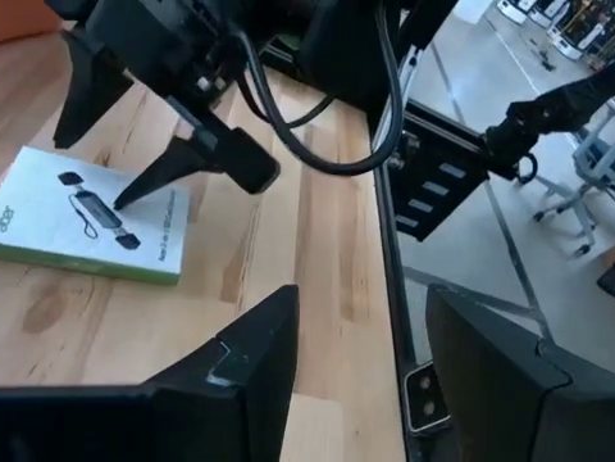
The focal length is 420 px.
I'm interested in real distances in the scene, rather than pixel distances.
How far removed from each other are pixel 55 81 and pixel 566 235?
312.5 centimetres

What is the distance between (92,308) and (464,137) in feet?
1.955

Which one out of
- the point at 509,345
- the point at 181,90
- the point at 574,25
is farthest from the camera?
the point at 574,25

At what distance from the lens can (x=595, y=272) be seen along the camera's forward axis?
2.584 meters

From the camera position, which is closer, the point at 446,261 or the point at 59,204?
the point at 59,204

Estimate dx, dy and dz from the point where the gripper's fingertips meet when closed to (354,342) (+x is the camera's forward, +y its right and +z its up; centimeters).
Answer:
(23.2, 2.2, -7.1)

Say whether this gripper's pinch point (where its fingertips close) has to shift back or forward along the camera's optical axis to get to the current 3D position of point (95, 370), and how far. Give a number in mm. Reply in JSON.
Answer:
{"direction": "forward", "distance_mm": 139}

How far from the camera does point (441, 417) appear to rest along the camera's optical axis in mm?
270

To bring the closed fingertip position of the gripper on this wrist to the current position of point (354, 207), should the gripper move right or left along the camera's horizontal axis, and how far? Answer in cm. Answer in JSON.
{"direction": "right", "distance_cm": 3.5}

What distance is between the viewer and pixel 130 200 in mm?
308

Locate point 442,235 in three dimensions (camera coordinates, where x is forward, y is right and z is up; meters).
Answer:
(2.065, 0.687, -0.023)

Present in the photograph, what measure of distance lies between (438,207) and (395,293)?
1.259 ft

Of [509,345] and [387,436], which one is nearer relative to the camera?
[509,345]

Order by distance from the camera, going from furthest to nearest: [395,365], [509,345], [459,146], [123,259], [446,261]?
[446,261] → [459,146] → [395,365] → [123,259] → [509,345]

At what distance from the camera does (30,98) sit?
0.358m

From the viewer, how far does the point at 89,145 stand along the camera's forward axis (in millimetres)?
353

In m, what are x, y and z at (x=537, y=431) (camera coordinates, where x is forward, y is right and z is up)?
(0.056, 0.033, -0.029)

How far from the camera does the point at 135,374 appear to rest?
0.838 ft

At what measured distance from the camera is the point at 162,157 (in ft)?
0.973

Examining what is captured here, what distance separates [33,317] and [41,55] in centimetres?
26.9

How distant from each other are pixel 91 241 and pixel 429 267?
67.57 inches

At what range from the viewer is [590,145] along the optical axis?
2451mm

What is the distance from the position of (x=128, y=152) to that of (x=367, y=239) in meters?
0.237

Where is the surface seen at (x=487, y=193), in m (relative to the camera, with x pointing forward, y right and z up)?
(2.610, 1.164, 0.244)

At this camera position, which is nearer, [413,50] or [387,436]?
[387,436]

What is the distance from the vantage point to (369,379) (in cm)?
32.2

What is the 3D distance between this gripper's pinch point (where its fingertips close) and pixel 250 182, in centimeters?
19.6
